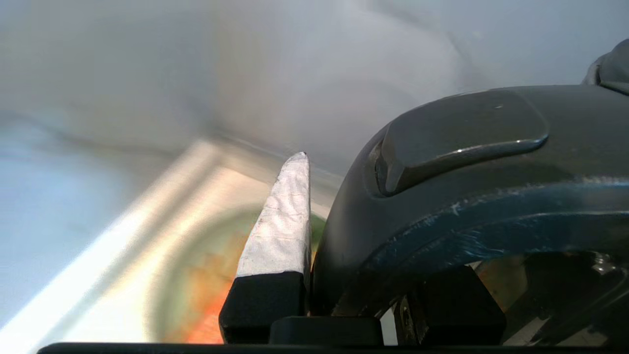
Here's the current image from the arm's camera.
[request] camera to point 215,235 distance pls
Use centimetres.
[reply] 36.4
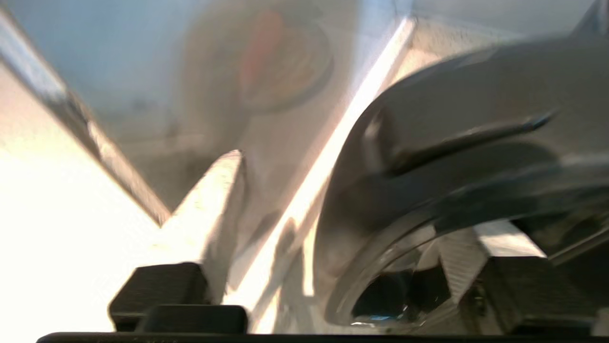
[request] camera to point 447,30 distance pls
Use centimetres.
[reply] 35.9
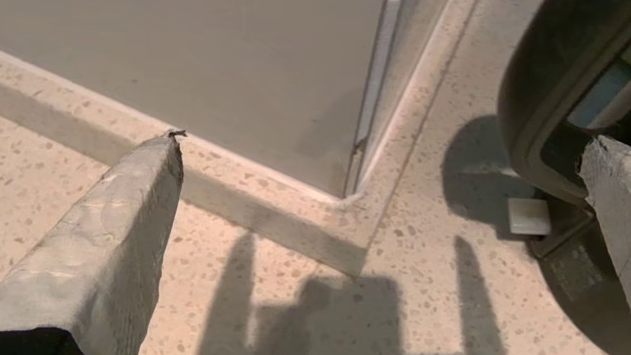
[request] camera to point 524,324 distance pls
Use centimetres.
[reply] 24.6
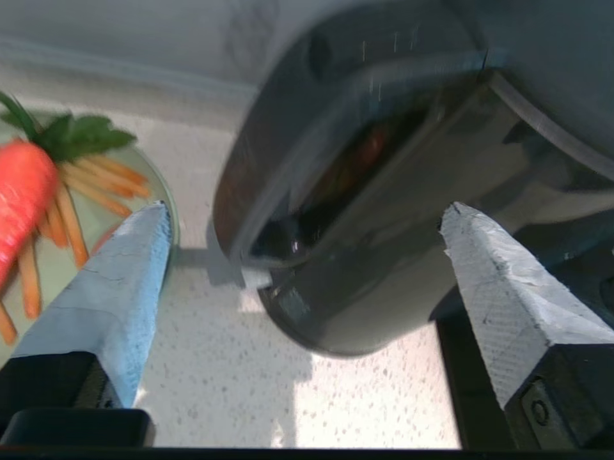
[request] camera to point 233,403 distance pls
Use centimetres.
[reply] 27.2
